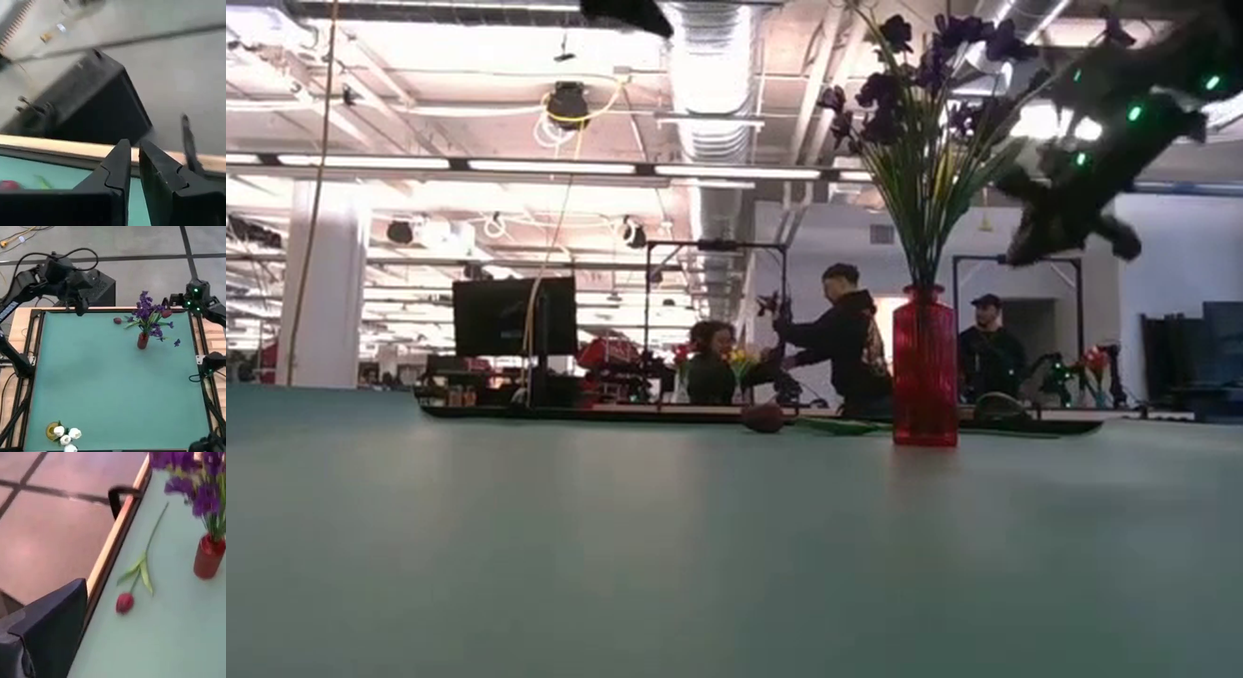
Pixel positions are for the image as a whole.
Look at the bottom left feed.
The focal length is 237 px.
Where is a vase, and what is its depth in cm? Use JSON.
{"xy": [209, 558], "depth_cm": 45.0}
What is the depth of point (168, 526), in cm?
61.6
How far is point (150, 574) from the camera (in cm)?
54.8
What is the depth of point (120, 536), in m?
0.598
